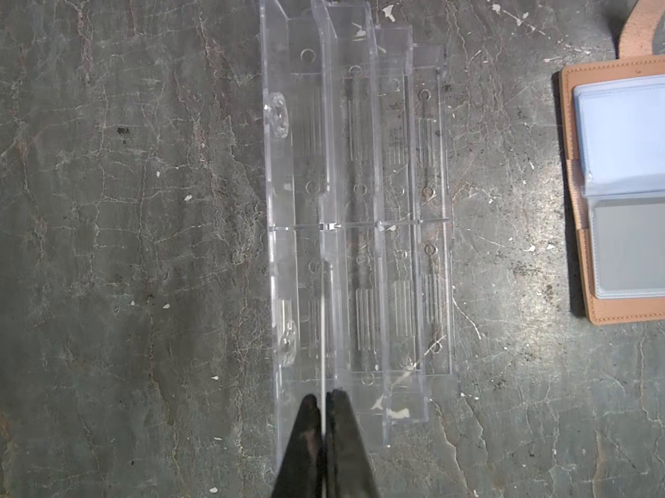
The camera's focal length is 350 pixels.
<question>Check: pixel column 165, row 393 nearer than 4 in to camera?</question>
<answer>nope</answer>
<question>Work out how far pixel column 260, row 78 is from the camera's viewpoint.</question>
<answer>9.2 in</answer>
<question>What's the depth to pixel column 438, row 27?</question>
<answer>9.1 in</answer>
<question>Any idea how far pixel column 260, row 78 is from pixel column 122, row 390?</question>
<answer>8.9 in</answer>
